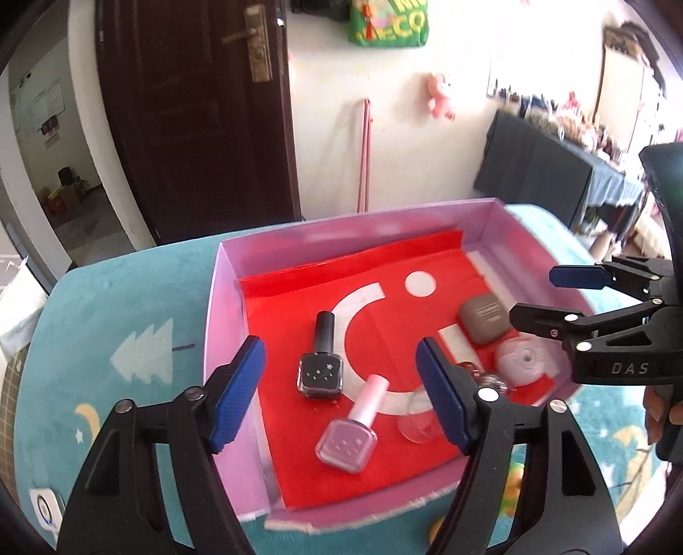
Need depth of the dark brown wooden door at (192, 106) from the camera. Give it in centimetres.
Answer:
65.2 centimetres
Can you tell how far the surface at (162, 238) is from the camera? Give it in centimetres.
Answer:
112.4 centimetres
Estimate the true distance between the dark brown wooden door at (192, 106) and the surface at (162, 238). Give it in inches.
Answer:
28.9 inches
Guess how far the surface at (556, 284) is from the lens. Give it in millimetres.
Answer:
167 millimetres
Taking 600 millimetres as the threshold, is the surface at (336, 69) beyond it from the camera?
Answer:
Yes
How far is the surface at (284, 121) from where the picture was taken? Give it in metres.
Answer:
0.711 metres
